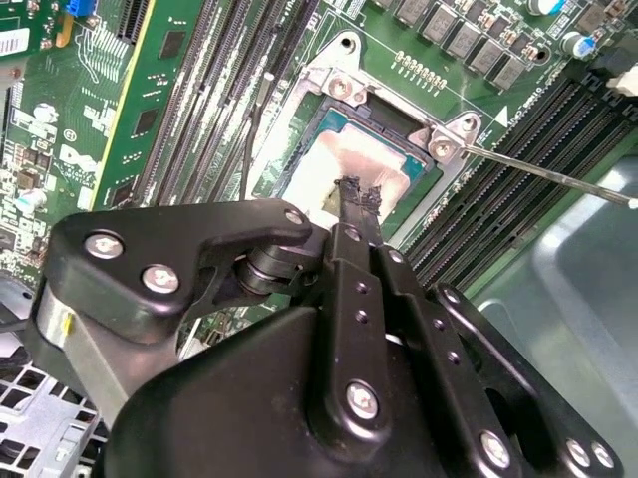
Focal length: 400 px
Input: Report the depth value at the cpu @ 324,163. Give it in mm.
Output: approx. 158 mm
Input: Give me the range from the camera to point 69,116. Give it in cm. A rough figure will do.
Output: approx. 16 cm
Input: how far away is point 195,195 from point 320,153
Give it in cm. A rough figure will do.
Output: approx. 6 cm
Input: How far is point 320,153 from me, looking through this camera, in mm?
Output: approx. 155 mm
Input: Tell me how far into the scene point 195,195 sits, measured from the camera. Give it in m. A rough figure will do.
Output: approx. 0.17 m
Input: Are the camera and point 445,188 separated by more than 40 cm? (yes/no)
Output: no
